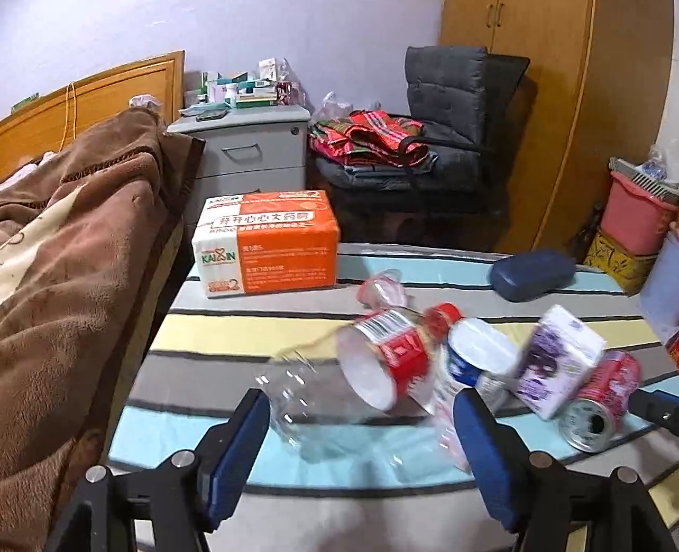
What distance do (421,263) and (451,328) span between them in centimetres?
16.8

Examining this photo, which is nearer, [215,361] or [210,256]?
[215,361]

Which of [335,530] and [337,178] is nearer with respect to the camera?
[335,530]

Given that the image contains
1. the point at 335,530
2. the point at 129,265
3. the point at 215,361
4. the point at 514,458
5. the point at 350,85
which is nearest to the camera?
the point at 514,458

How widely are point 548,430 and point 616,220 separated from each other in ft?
2.937

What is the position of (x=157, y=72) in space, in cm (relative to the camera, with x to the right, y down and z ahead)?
(-65.6, -74.3, 86.1)

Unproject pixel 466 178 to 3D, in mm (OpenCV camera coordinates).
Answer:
(328, -263, 788)

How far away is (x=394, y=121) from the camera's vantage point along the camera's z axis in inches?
36.13

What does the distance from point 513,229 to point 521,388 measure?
81.8cm

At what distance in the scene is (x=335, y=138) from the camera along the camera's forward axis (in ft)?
2.289

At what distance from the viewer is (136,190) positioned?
57.9 cm

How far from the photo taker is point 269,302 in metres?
0.285

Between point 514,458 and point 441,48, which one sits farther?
point 441,48

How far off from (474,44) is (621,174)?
26.37 inches

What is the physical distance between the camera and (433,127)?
877 mm

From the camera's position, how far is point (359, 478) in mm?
162

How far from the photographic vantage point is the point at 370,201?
2.556 feet

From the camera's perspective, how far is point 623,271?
0.704 metres

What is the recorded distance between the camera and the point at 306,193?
0.314 m

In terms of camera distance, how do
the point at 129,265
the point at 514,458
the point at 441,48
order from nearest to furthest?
the point at 514,458 → the point at 129,265 → the point at 441,48

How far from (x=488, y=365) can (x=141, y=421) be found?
0.227 metres

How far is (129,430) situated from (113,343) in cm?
28.3

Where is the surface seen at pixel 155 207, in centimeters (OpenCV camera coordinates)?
(-42.5, -16.6, 65.5)
